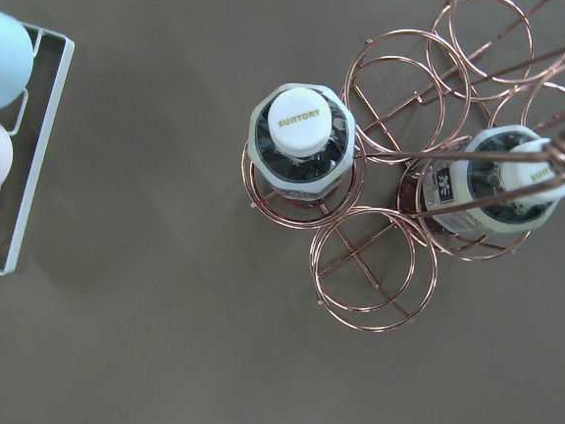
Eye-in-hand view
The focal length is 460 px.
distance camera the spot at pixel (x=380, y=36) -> Its depth is about 16.8 in.
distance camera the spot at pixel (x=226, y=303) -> Its depth is about 17.7 in.
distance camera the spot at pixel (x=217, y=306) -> Its depth is about 17.7 in.
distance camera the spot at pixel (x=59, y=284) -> Its depth is about 17.9 in.
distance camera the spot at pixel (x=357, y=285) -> Its depth is about 17.3 in.
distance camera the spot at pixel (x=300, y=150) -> Its depth is about 9.6 in.
